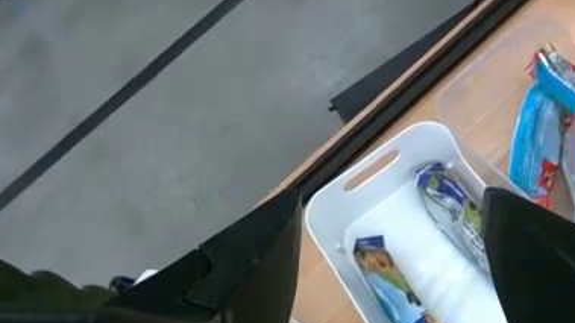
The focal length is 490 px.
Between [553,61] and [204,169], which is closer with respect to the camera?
[553,61]

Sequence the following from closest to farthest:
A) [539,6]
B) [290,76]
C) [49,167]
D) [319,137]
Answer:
[539,6] → [319,137] → [290,76] → [49,167]

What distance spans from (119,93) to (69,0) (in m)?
0.709

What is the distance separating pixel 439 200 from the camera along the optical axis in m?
0.426

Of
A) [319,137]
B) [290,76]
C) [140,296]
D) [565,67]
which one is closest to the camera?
[140,296]

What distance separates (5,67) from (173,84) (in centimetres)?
93.3

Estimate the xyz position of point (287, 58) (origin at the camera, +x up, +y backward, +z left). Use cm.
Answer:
(36.3, -170.9, -0.3)

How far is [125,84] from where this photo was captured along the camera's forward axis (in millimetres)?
1946

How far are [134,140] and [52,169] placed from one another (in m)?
0.343

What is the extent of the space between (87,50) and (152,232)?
94.7cm

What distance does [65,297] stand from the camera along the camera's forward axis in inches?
9.47

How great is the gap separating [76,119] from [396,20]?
126.8cm

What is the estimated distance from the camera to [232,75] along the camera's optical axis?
5.805 ft

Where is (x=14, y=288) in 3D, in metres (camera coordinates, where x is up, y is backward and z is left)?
(-0.053, -0.220, 0.114)

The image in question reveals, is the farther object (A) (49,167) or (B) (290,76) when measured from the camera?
(A) (49,167)

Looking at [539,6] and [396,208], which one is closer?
[396,208]

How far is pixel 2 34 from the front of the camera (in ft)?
7.804

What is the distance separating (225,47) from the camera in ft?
6.019

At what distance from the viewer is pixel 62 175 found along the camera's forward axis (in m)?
1.859

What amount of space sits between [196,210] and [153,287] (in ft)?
5.096

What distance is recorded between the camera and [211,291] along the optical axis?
0.211 feet

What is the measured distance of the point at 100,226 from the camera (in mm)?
1698

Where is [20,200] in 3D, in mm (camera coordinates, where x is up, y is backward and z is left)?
(-138, -1881, 963)
